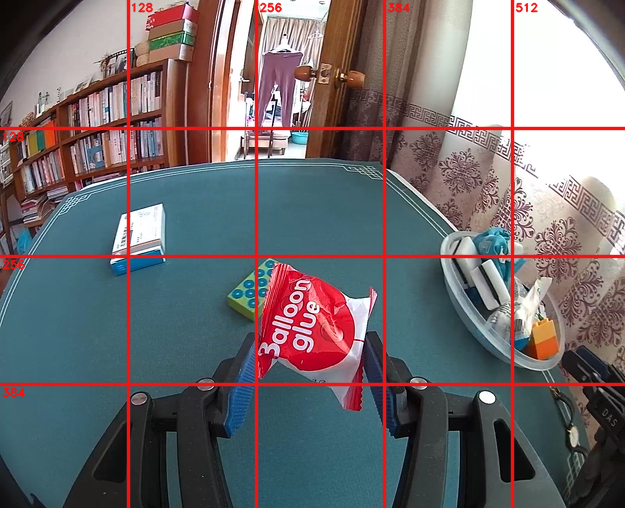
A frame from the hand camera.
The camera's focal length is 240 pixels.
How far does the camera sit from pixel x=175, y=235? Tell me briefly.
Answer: Somewhere near 25.5 cm.
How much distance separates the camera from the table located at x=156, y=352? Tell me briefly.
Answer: 15.6 cm or so.
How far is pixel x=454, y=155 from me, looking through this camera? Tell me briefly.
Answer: 48.8 cm, roughly.
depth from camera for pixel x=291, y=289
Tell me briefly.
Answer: It's about 12.4 cm away.
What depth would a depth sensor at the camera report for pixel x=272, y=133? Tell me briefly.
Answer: Estimated at 252.8 cm.
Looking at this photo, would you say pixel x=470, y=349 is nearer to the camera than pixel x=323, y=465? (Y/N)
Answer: N
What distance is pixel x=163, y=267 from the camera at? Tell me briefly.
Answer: Pixel x=163, y=267 sits about 21.8 cm away.
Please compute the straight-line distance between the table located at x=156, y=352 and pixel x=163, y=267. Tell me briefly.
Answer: I get 10.0 cm.
